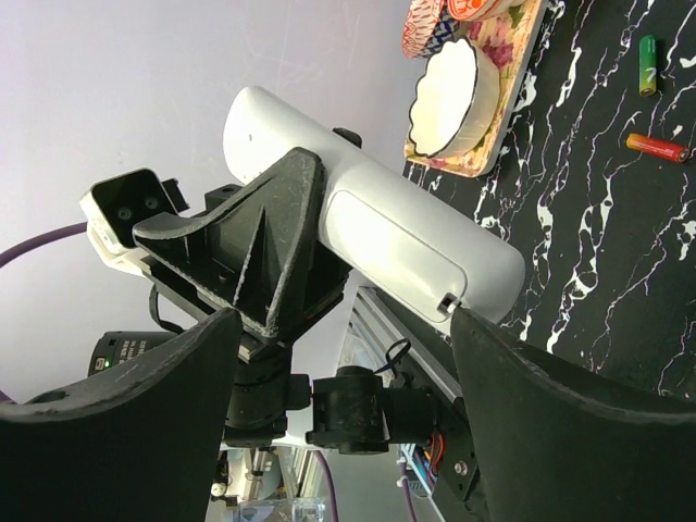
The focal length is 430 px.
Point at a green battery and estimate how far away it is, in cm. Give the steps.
Location: (647, 63)
Edges: (648, 35), (648, 95)
Size in pixels = 95 - 35 = 60 px
Actual size ≈ 4.6 cm
Depth = focal length × actual size / size in pixels = 430 × 4.6 / 60 = 33.0 cm
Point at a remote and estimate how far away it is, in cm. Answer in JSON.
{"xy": [413, 244], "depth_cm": 15.2}
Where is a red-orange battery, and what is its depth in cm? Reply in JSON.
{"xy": [657, 146], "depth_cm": 29.5}
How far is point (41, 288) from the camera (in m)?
0.63
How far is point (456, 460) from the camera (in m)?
0.45
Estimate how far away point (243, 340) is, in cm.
19.2
